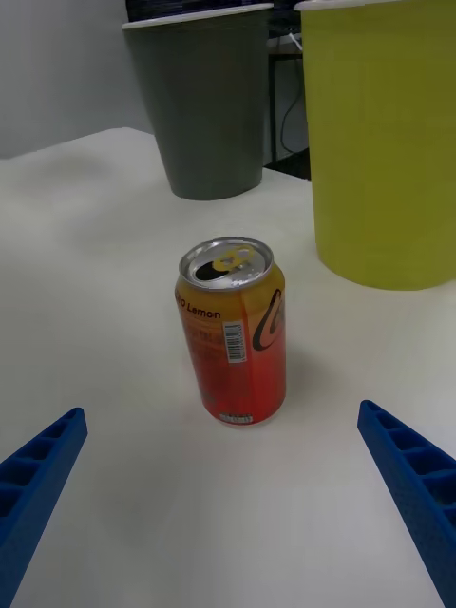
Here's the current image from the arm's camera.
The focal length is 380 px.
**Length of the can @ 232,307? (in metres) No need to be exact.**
0.13 metres.

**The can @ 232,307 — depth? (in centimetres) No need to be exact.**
20 centimetres.

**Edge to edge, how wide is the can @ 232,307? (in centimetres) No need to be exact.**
6 centimetres.

